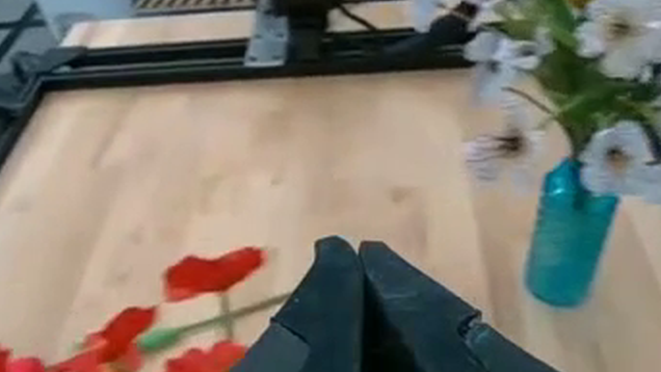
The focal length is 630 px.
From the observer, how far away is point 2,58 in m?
2.751

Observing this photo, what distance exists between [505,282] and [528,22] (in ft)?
1.082

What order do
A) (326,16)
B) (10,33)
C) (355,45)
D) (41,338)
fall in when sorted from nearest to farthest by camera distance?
(41,338) < (326,16) < (355,45) < (10,33)

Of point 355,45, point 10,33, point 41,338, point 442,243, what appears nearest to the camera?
point 41,338

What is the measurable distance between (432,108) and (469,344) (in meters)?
0.743

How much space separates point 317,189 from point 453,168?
15.7cm

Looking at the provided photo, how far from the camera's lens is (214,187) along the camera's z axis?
27.75 inches

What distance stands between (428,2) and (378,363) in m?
0.339

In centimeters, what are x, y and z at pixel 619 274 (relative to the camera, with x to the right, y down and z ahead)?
(26.9, 8.3, 59.9)

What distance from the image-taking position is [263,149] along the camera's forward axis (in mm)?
750

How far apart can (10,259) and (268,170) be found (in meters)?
0.293

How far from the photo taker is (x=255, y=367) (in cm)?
6.6

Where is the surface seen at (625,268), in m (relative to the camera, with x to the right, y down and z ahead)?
(0.276, 0.078, 0.602)

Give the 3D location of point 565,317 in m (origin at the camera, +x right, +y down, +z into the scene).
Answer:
(0.208, 0.116, 0.567)

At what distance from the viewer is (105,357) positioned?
1.798 feet

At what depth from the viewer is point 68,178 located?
72.6cm

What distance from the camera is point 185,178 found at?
0.717 meters

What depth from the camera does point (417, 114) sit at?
0.787 meters

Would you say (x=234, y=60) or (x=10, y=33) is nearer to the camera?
(x=234, y=60)

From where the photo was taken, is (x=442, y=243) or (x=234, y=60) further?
(x=234, y=60)

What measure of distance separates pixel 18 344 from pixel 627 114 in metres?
0.533

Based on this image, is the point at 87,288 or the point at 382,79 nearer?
the point at 87,288

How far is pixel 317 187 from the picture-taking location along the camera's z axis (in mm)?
700
